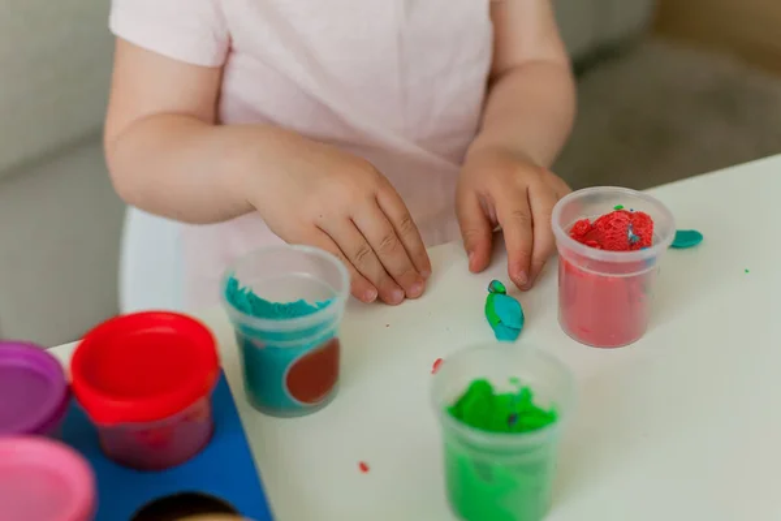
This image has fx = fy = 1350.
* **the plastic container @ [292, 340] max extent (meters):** 0.068
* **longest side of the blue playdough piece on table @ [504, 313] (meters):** 0.027
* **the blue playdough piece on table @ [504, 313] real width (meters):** 0.016
